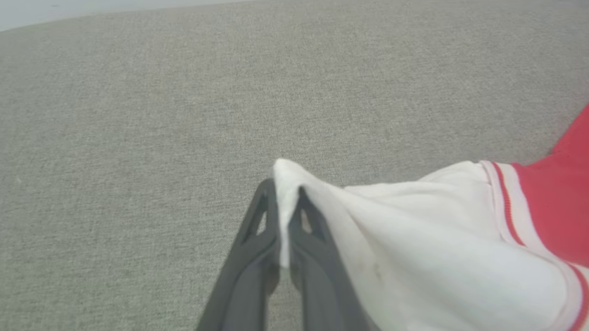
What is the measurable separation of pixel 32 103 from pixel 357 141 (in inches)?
10.21

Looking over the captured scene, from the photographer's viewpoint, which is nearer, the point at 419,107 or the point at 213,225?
the point at 213,225

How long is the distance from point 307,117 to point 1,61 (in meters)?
0.31

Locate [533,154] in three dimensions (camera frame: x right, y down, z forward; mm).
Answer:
(157, -7, 219)

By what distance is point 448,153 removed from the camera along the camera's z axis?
0.22 meters

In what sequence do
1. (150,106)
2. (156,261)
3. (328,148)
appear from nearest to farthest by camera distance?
(156,261)
(328,148)
(150,106)

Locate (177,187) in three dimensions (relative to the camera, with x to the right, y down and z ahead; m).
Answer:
(-0.071, 0.013, 0.211)

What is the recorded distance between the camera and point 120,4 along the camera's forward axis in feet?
1.89

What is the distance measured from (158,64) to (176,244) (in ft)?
0.60

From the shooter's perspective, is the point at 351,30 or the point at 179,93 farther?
the point at 351,30

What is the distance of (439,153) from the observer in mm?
222

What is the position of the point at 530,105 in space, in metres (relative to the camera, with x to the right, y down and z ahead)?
(0.175, -0.045, 0.248)

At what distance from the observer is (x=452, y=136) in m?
0.23

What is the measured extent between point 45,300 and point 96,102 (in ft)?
0.51

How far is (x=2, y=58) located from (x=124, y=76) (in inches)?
5.99

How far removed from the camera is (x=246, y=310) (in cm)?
6.4

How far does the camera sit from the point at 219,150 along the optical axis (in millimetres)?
228

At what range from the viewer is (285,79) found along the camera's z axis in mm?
278

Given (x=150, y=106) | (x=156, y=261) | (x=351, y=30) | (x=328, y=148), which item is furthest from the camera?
(x=351, y=30)

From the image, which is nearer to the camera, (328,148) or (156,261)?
(156,261)

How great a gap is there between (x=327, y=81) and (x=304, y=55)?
0.04 meters

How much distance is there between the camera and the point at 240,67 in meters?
0.29

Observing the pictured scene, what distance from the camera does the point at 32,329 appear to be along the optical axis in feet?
0.54
